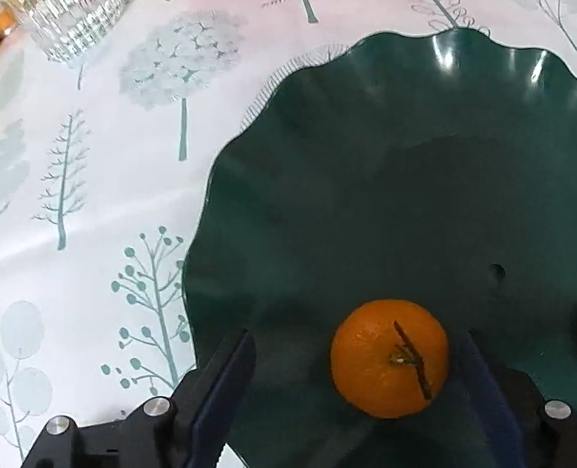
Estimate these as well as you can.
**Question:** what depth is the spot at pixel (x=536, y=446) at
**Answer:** Maybe 5.5 centimetres.

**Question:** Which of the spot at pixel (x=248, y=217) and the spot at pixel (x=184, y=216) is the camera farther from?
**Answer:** The spot at pixel (x=184, y=216), by depth.

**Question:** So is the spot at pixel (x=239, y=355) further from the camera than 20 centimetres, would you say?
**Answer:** Nope

